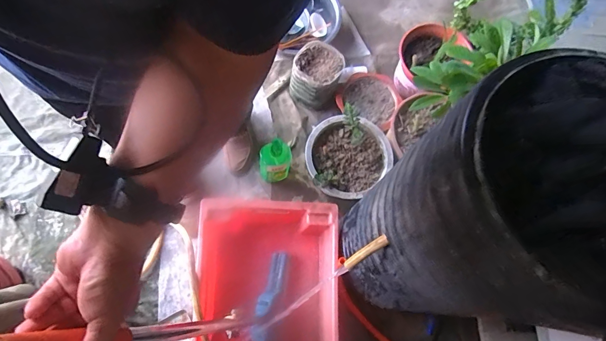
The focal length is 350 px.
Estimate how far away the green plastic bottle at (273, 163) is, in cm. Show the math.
Edges: (275, 138), (275, 183)
Real size ~ 14.3 cm
Size in pixels = 183 - 138 = 45 px
Depth = focal length * real size / size in pixels = 350 * 14.3 / 45 = 111.2 cm
